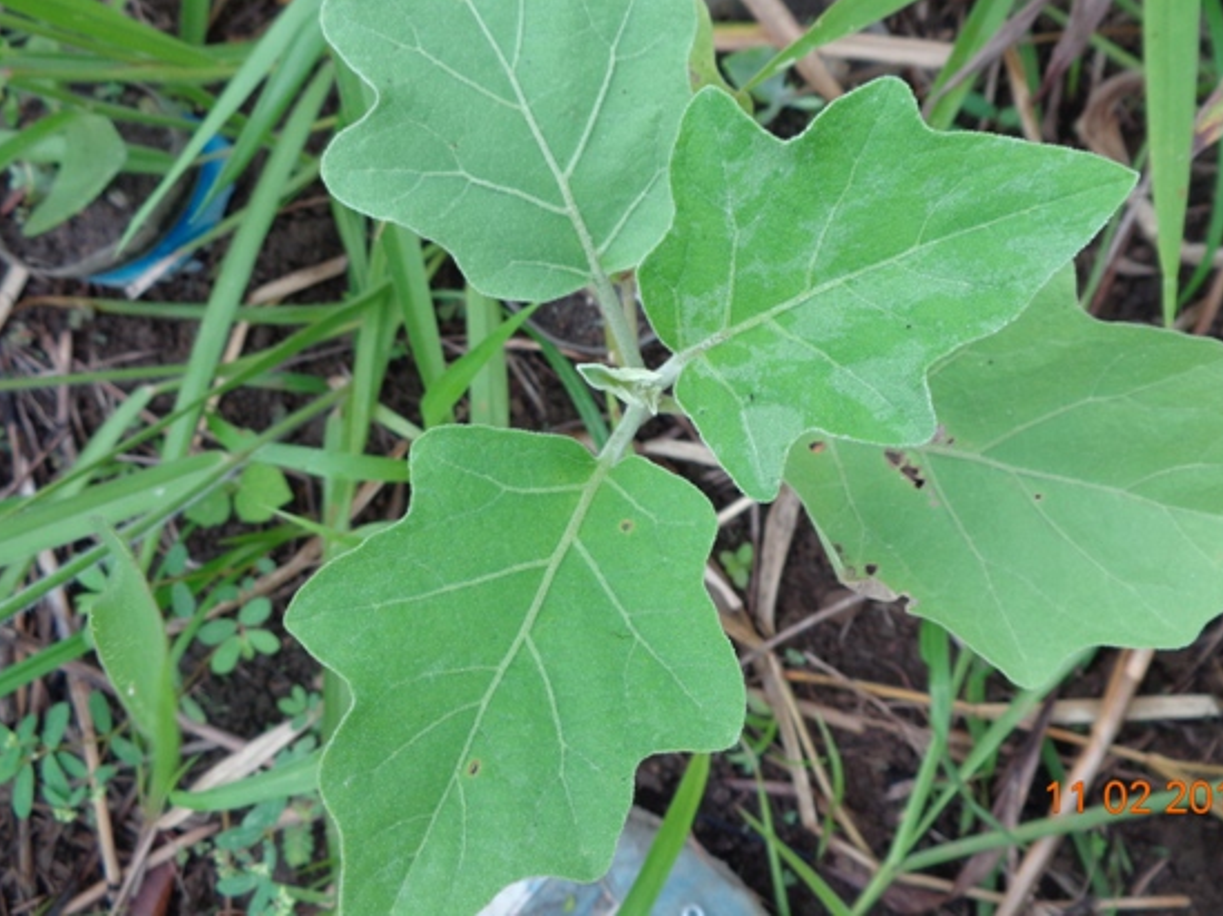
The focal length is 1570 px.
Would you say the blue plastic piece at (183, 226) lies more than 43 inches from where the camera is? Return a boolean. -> False
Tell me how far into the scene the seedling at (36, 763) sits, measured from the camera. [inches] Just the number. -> 22.5
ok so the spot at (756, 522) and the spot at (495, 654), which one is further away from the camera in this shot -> spot at (756, 522)
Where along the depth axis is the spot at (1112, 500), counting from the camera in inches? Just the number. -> 15.6
